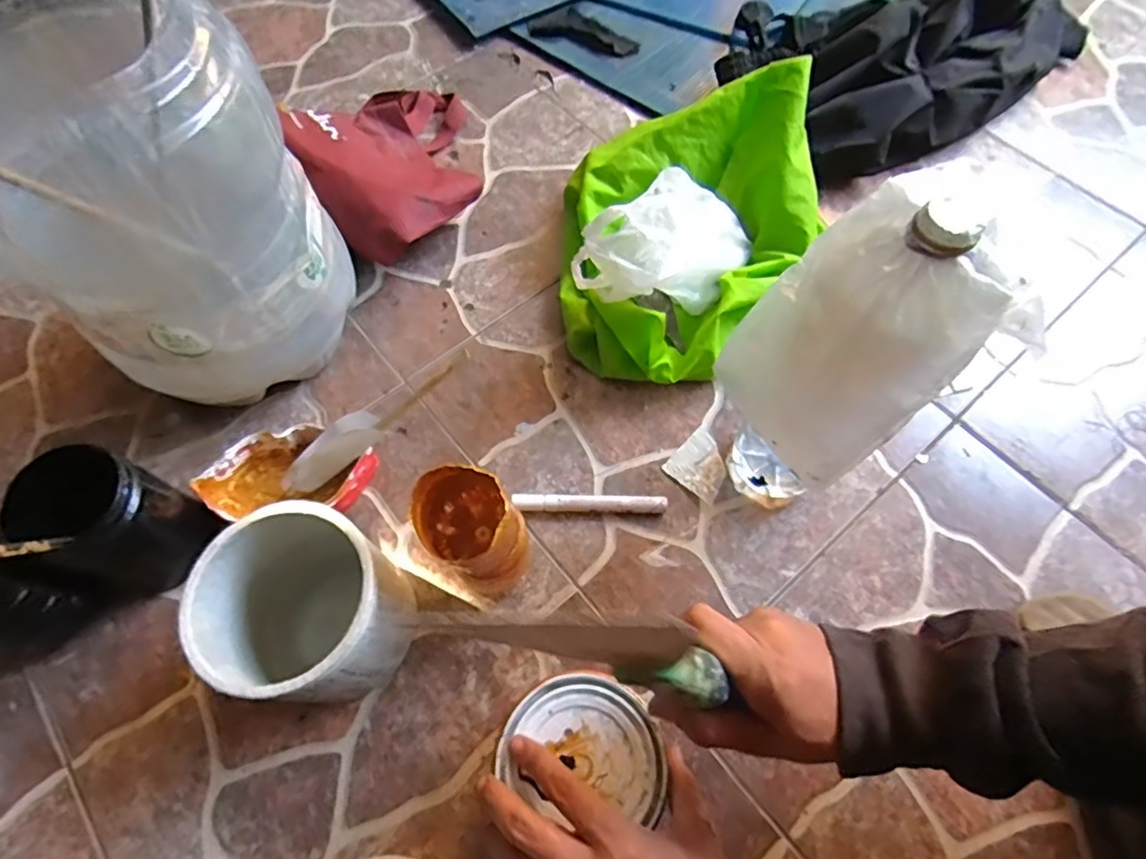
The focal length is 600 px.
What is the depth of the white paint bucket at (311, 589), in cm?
45.7
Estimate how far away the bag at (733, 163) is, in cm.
61.2
